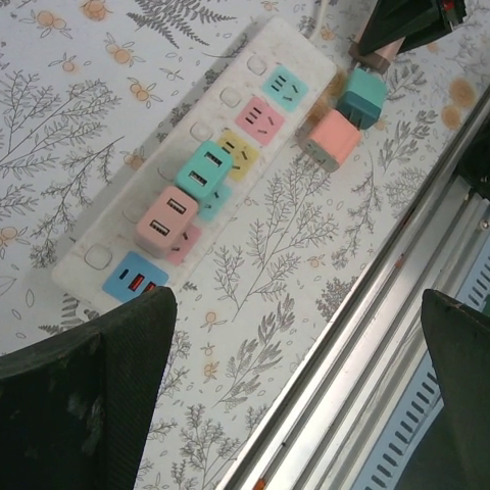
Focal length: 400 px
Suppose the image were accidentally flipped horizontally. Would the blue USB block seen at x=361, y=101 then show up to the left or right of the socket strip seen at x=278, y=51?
left

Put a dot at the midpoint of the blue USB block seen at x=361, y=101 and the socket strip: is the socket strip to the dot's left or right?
left

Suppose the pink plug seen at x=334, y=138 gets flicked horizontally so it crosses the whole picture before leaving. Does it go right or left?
left

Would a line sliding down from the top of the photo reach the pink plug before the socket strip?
no

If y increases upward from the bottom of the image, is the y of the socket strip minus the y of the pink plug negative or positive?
positive

